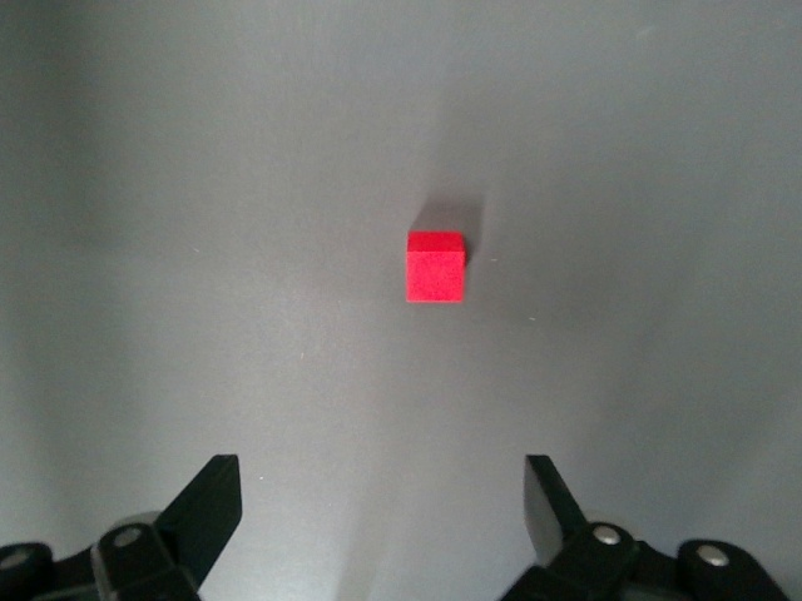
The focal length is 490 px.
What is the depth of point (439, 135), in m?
0.292
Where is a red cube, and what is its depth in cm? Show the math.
Location: (435, 253)
Endpoints: (406, 267), (464, 267)
Span in pixels = 464 − 406 = 58 px
Physical span ≈ 3.4 cm
Distance from the camera = focal length × physical span / span in pixels = 490 × 3.4 / 58 = 28.7 cm
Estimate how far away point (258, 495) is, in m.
0.450
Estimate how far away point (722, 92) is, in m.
0.273
